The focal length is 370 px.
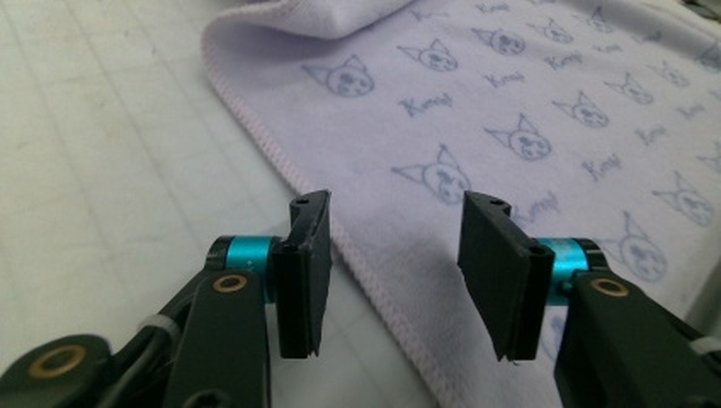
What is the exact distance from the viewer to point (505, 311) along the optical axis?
7.4 cm

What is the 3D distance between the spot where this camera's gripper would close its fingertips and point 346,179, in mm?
21

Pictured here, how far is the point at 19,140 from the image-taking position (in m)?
0.108

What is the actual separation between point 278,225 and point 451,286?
5.3 centimetres

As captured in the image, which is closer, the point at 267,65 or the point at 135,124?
the point at 135,124

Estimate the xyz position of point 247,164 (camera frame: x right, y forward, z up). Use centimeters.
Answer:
(-3.8, 12.2, 1.3)

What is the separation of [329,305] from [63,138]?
3.75 inches

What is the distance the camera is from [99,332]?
8.5cm

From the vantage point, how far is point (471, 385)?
8.4 centimetres

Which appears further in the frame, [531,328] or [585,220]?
[585,220]

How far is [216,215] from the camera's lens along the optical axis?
109 millimetres

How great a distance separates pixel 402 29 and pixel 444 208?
4.49 inches

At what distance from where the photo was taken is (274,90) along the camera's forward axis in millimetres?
135

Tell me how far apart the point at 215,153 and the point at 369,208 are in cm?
5.6

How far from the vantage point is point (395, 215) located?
10.8cm

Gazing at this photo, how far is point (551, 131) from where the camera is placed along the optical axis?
184 millimetres

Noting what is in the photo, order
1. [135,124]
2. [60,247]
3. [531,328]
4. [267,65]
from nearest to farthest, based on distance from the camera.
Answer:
1. [531,328]
2. [60,247]
3. [135,124]
4. [267,65]

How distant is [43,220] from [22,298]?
2.2 cm

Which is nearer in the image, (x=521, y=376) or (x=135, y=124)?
(x=521, y=376)

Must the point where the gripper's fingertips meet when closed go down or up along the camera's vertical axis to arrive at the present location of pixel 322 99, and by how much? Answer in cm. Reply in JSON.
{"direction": "up", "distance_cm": 4.8}

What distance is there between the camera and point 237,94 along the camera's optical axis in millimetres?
125

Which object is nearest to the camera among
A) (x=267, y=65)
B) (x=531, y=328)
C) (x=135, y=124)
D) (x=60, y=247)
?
(x=531, y=328)

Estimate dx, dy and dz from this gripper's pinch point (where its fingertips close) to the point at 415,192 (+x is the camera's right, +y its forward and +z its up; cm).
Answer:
(0.8, 0.7, 1.1)

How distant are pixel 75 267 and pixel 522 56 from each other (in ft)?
0.764

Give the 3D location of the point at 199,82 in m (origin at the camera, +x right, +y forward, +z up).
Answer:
(-0.059, 0.134, 0.044)

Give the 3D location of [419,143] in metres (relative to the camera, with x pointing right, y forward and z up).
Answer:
(0.023, 0.143, 0.023)

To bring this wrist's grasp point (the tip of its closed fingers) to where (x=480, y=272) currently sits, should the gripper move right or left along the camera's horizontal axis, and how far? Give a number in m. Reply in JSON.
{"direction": "right", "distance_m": 0.018}
